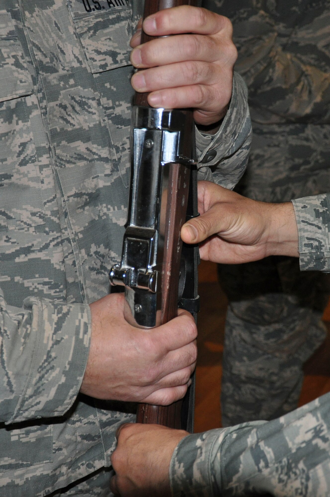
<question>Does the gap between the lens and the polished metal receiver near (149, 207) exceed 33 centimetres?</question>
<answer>yes</answer>
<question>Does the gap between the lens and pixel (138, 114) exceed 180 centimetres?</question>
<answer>no</answer>
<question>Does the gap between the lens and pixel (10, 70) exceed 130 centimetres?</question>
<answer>no</answer>
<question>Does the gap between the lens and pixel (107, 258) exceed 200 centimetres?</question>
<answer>no</answer>
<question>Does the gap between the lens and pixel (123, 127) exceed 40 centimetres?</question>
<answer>yes</answer>
